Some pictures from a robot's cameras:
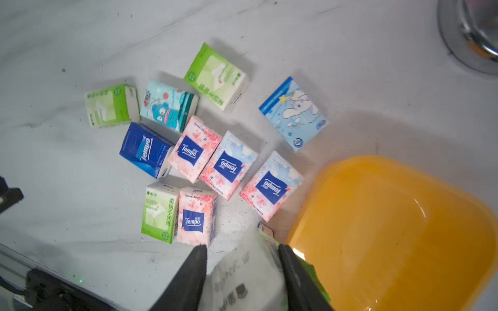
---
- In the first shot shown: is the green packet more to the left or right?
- left
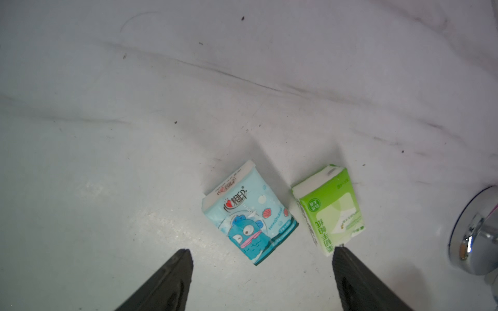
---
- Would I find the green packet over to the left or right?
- right
